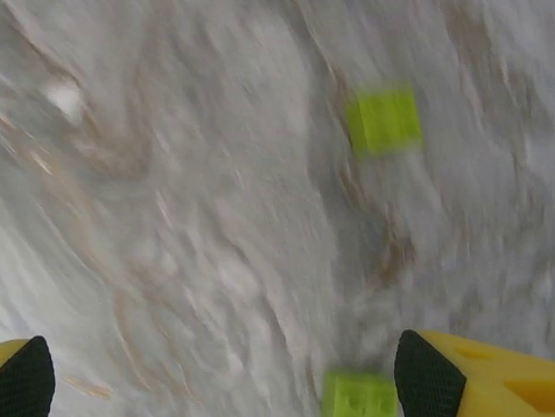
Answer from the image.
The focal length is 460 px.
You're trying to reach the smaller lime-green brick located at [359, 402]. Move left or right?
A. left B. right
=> B.
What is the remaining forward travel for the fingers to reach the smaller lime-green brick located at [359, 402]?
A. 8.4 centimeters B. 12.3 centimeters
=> A.
